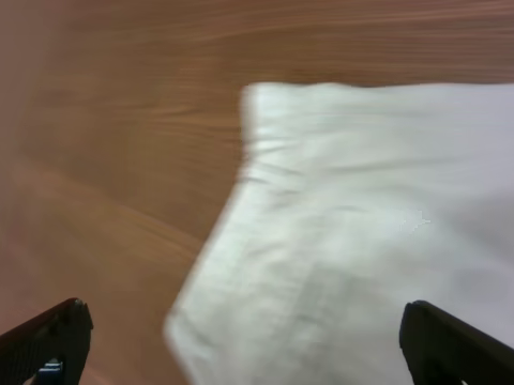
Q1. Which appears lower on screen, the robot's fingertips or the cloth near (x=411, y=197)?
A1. the robot's fingertips

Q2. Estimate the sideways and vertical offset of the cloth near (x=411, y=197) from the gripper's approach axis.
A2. right by 10.8 cm, down by 2.6 cm

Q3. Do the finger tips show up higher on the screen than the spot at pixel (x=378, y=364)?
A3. yes

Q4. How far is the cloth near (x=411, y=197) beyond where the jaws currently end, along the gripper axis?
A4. approximately 13.3 cm

